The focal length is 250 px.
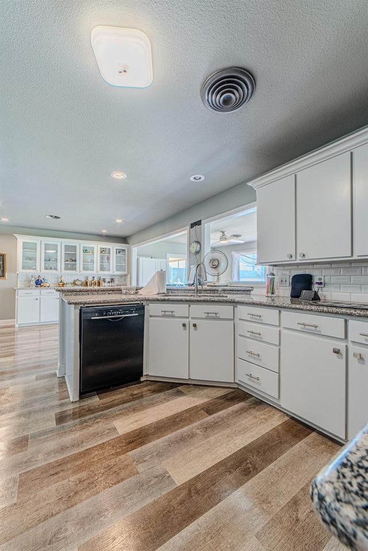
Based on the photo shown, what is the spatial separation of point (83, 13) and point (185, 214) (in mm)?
3263

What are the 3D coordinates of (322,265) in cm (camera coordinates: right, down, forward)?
(135, -10, 239)

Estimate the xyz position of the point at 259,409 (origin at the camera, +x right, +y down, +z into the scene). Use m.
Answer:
(0.62, 1.11, 2.04)

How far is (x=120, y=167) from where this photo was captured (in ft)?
9.33

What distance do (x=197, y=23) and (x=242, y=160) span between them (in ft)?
4.96

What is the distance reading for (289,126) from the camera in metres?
2.10

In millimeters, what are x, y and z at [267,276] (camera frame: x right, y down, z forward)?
(974, 10, 2857)

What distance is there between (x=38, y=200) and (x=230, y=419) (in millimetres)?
4124

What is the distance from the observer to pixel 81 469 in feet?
4.62

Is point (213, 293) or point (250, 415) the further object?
point (213, 293)

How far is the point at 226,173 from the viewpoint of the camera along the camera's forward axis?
9.84 feet

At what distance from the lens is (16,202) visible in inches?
159

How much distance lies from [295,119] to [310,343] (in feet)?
5.85

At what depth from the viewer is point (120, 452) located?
154cm

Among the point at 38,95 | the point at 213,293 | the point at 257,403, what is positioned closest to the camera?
the point at 38,95

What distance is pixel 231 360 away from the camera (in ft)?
7.82

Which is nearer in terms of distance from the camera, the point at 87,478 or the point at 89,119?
the point at 87,478

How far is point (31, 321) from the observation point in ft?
18.7

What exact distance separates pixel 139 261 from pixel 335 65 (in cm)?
601

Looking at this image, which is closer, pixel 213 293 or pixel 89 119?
pixel 89 119

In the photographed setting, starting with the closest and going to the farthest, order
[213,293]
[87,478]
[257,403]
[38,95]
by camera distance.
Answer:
[87,478] < [38,95] < [257,403] < [213,293]

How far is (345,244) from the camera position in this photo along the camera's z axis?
6.31 ft

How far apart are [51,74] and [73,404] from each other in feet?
8.12
